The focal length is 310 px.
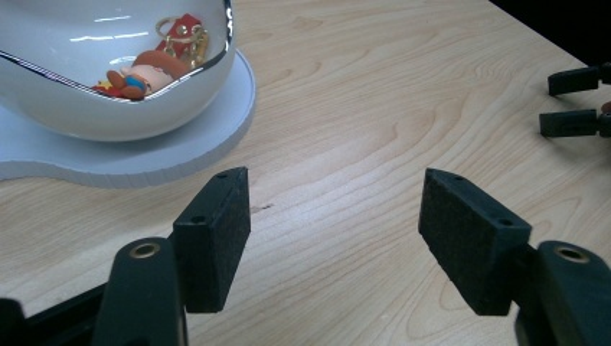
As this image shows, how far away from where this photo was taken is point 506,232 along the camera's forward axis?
0.224ft

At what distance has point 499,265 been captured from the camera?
7.1 cm

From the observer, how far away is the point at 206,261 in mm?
72

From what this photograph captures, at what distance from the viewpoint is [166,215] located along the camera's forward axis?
0.241 metres

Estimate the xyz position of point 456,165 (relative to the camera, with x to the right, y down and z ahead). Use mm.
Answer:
(161, -9, 333)

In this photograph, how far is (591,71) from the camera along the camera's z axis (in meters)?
0.370

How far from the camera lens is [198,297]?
7.4cm

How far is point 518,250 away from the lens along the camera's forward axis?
69 mm

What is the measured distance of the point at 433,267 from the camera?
10.47 inches

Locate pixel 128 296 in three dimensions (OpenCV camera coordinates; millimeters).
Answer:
(-31, 21, 54)
